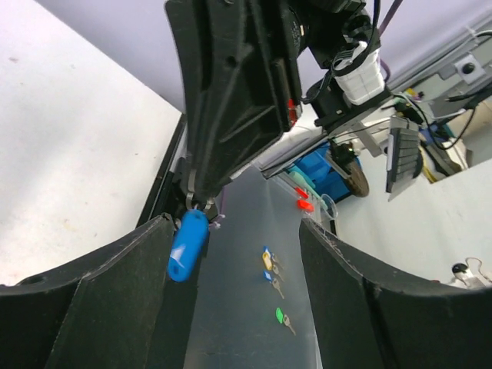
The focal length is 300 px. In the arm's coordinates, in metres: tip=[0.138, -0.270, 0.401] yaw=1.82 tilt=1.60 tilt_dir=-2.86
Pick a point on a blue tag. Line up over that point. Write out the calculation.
Blue tag: at (190, 238)
Spot straight below the gripper: (21, 355)
Offset right in the image ≈ 0.002 m
Offset up in the image ≈ 0.011 m
Image right, in the arm's axes = (cos(yaw), sin(yaw)) = (cos(1.82), sin(1.82)) = (-0.247, 0.969)
Image up, in the arm's axes = (-sin(yaw), cos(yaw)) = (-0.969, -0.247)
Move = offset right × image right + offset up × image up = 0.002 × (-0.247, 0.969) + 0.011 × (-0.969, -0.247) = (-0.011, -0.001) m
New position = tip + move = (0.138, -0.270) + (-0.011, -0.001) = (0.127, -0.271) m
Distance to move = √((-0.011)² + (-0.001)²) = 0.011 m
Lined up before moving (within 0.02 m)? 0.011 < 0.02, so yes
